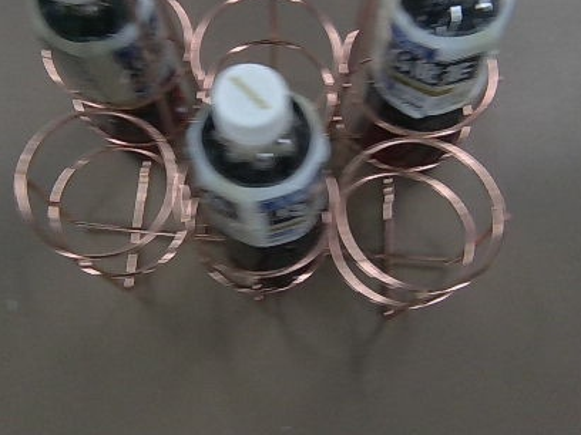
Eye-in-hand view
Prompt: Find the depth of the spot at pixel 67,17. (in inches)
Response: Roughly 12.6 inches.

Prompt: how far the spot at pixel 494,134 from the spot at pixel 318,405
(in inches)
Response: 9.1 inches

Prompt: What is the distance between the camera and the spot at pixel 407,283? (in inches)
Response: Somewhere near 18.2 inches.

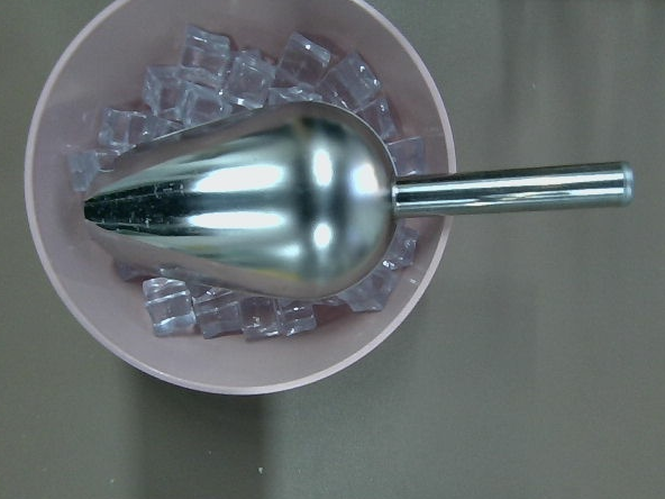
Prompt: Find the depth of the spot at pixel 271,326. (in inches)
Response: Roughly 11.4 inches.

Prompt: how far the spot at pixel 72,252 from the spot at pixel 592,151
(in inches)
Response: 12.4 inches

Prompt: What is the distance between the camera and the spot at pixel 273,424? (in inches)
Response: Somewhere near 13.5 inches.

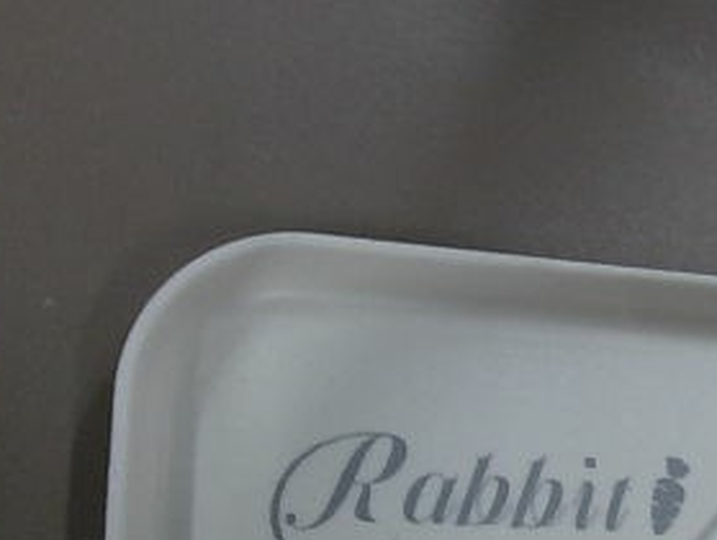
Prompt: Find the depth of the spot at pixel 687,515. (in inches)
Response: Roughly 9.5 inches.

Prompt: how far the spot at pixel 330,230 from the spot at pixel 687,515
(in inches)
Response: 3.7 inches

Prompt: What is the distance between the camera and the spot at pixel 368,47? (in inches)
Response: Somewhere near 10.6 inches.

